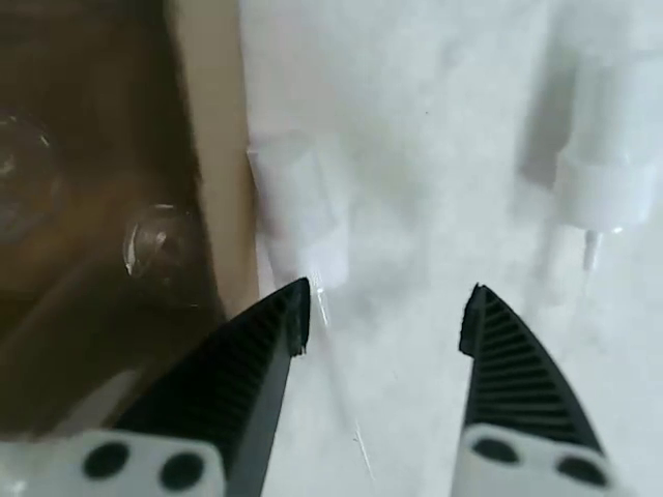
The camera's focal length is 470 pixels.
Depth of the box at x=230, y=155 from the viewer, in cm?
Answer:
Roughly 13.3 centimeters.
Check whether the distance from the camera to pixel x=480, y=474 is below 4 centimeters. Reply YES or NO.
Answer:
NO.
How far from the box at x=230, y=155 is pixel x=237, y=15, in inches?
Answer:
Roughly 1.5 inches.
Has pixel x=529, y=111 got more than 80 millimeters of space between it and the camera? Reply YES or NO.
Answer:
YES.
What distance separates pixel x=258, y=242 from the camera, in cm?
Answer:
Roughly 16.3 centimeters.
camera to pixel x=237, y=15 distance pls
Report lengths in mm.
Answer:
Roughly 126 millimeters.
